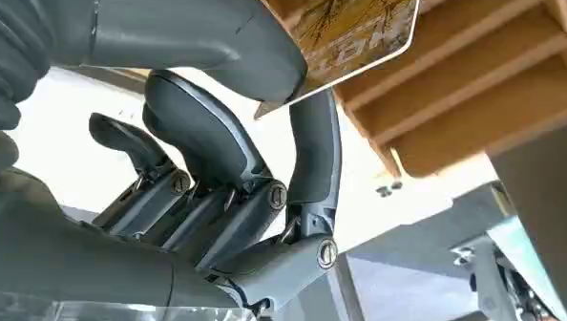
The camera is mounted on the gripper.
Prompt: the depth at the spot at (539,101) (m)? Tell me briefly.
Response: The distance from the camera to the spot at (539,101) is 0.199 metres.

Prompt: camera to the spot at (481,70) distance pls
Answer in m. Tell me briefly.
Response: From the viewpoint of this photo, the spot at (481,70) is 0.193 metres away.

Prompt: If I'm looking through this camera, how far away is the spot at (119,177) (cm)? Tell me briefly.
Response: The distance from the camera to the spot at (119,177) is 37.8 centimetres.

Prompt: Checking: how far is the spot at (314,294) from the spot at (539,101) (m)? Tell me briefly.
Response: The 3D distance between the spot at (314,294) and the spot at (539,101) comes to 1.288 metres.

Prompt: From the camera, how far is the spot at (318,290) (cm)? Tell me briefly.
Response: Looking through the camera, the spot at (318,290) is about 142.0 centimetres away.

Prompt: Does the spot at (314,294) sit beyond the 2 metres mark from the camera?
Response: nope

